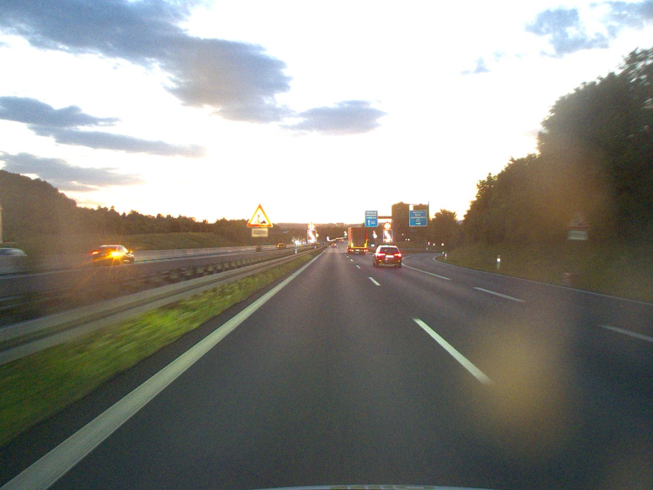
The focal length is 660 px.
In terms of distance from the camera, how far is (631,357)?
908 centimetres

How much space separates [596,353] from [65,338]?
7.02 metres

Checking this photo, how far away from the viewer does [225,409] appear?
608cm

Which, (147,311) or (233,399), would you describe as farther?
(147,311)

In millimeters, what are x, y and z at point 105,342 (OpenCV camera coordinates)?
(-3015, 1273, 9109)

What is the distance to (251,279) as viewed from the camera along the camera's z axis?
24028 millimetres

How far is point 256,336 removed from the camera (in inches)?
425

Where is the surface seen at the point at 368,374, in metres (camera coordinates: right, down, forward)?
(0.50, 1.45, 7.77)

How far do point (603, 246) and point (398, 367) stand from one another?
102 ft

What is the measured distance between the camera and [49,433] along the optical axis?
5.40 metres

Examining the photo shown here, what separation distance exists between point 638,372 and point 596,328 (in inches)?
176

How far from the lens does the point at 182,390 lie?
268 inches

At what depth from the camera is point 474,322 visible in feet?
42.3

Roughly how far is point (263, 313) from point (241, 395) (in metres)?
8.02

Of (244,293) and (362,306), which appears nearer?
(362,306)

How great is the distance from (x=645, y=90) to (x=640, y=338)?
3319cm

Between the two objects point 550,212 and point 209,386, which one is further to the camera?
point 550,212

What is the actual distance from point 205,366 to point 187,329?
3529 millimetres

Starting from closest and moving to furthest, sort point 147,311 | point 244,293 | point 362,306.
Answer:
1. point 147,311
2. point 362,306
3. point 244,293

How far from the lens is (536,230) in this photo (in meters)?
47.7

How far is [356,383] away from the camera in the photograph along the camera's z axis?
23.7 ft

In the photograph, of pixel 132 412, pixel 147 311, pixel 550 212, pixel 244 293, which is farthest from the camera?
pixel 550 212

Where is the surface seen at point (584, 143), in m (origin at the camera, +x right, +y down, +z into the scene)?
(17.09, -6.39, 43.04)
